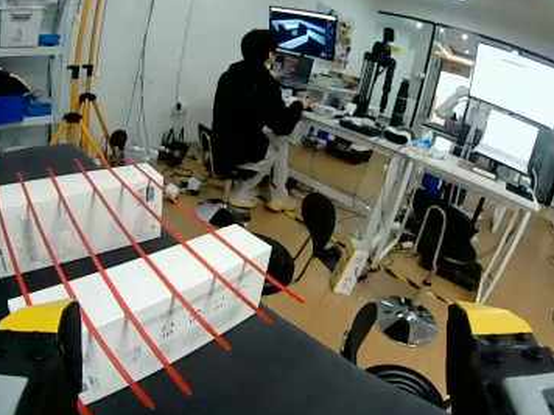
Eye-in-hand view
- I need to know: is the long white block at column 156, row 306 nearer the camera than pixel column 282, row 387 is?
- yes
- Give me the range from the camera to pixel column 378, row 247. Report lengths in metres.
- 1.971 metres
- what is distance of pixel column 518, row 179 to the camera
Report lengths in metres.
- 1.545 metres
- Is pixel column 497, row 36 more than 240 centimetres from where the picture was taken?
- yes
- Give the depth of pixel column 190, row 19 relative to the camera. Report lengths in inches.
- 100.3 inches
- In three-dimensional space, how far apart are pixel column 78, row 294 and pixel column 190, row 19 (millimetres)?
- 2978 millimetres
